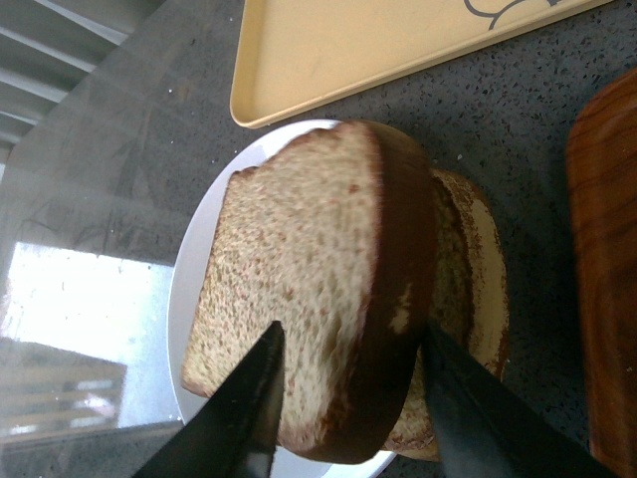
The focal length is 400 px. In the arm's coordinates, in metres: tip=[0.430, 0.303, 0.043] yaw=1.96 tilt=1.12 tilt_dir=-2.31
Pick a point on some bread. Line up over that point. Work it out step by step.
Bread: pixel (323, 248)
Going straight down, the gripper lands at: (350, 332)
Offset right in the picture ≈ -0.012 m
Offset up in the picture ≈ 0.028 m
Picture right, in the arm's axes = (cos(yaw), sin(yaw)) = (cos(1.96), sin(1.96)) = (-0.379, 0.925)
Picture up, in the arm's axes = (-sin(yaw), cos(yaw)) = (-0.925, -0.379)
Move = offset right × picture right + offset up × picture up = -0.012 × (-0.379, 0.925) + 0.028 × (-0.925, -0.379) = (-0.021, -0.022) m
Goal = tip + move = (0.430, 0.303) + (-0.021, -0.022) = (0.409, 0.281) m
Distance to move = √((-0.021)² + (-0.022)²) = 0.030 m
Already lined up (within 0.02 m)? 0.030 ≥ 0.02, so no
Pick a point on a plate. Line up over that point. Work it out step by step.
Plate: pixel (189, 273)
Going straight down, the gripper lands at: (350, 332)
Offset right in the picture ≈ -0.178 m
Offset up in the picture ≈ 0.072 m
Picture right, in the arm's axes = (cos(yaw), sin(yaw)) = (cos(1.96), sin(1.96)) = (-0.379, 0.925)
Picture up, in the arm's axes = (-sin(yaw), cos(yaw)) = (-0.925, -0.379)
Move = offset right × picture right + offset up × picture up = -0.178 × (-0.379, 0.925) + 0.072 × (-0.925, -0.379) = (0.001, -0.192) m
Goal = tip + move = (0.430, 0.303) + (0.001, -0.192) = (0.431, 0.111) m
Distance to move = √(0.001² + (-0.192)²) = 0.192 m
Already lined up (within 0.02 m)? 0.192 ≥ 0.02, so no
